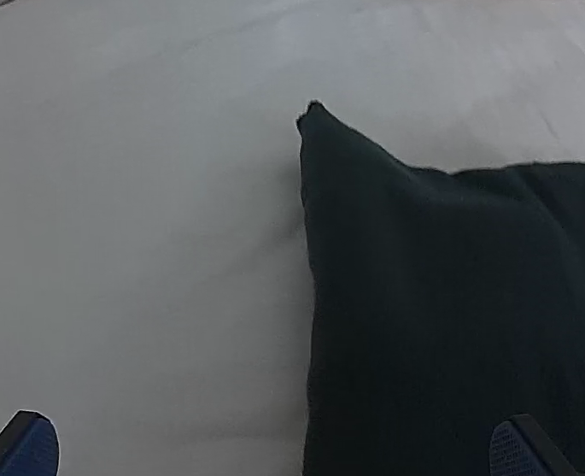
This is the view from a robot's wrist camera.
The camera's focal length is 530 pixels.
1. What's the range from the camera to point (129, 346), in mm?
422 mm
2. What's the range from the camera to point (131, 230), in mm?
533 mm
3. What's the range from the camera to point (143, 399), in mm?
382 mm
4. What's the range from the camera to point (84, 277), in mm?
485 mm
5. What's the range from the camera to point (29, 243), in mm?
524 mm
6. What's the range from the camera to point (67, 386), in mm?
391 mm
